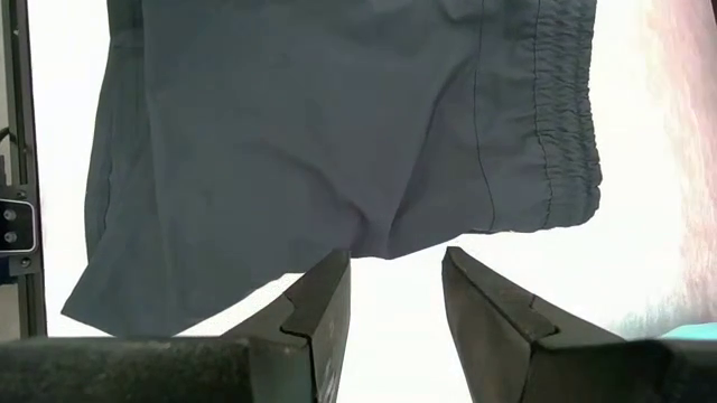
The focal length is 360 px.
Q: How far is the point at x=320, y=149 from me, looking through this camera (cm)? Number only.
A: 33.6
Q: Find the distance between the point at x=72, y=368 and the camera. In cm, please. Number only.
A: 3.6
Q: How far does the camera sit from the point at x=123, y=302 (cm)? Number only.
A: 30.3
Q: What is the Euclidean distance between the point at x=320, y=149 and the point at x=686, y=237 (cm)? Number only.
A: 40.0
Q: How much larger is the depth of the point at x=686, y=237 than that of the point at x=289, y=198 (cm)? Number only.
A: 5.5
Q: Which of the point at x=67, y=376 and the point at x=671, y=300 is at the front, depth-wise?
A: point at x=67, y=376
